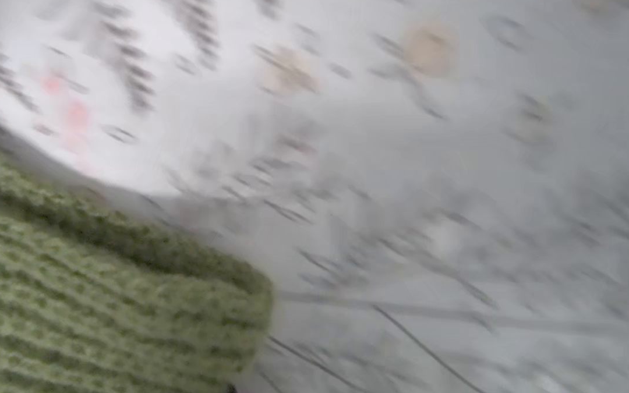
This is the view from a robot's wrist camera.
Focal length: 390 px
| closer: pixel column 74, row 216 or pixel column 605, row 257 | Pixel column 74, row 216. |
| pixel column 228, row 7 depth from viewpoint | 9.0 centimetres. |
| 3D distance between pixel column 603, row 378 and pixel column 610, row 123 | 5.6 centimetres. |
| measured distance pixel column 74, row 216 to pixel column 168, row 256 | 2.6 centimetres. |
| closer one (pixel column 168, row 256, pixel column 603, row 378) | Pixel column 168, row 256. |
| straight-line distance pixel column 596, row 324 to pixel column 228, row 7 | 11.1 centimetres. |
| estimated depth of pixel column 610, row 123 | 10.8 centimetres. |
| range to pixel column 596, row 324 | 11.4 centimetres. |
